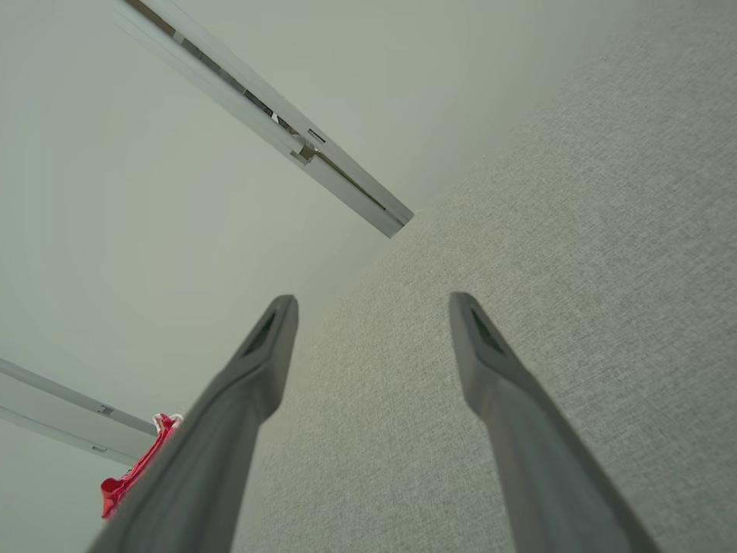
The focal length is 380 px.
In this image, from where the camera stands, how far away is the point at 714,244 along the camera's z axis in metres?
0.171

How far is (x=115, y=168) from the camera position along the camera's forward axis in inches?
27.43

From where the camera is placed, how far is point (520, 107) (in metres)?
0.650

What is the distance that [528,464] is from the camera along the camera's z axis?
0.212 feet

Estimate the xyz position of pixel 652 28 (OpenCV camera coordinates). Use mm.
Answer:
(231, -202, 301)

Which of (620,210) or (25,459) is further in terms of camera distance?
(25,459)

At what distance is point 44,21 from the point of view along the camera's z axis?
1.808 feet

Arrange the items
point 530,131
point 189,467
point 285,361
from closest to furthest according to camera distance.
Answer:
point 189,467 → point 285,361 → point 530,131

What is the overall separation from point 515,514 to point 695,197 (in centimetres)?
20.4

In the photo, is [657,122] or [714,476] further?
[657,122]

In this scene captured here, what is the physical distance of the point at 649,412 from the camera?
15.7 centimetres

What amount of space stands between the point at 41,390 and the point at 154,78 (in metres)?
0.958

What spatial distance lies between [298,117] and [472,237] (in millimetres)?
472

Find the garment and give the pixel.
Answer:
(133, 473)

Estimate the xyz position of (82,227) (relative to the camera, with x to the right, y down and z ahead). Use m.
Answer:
(-0.596, -0.102, 0.763)

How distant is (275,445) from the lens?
376 millimetres

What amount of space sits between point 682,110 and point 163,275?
2.947ft

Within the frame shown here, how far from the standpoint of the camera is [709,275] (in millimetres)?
166
